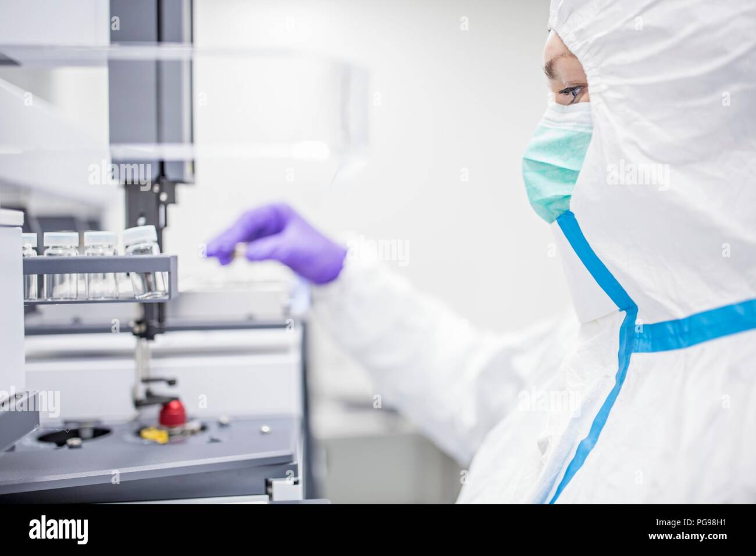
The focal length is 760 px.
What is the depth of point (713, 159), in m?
0.690
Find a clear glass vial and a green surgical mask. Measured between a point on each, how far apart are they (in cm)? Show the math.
Clear glass vial: at (145, 247), depth ~ 74.1 cm
Green surgical mask: at (556, 158), depth ~ 77.7 cm
Offset in the image plane ~ 42.0 cm
Depth offset = 77.7 - 74.1 = 3.6 cm
Total distance = sqrt(offset in the image plane**2 + depth offset**2) = sqrt(42.0**2 + 3.6**2) = 42.2 cm
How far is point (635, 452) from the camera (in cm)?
69.4
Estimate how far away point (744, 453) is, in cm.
64.8
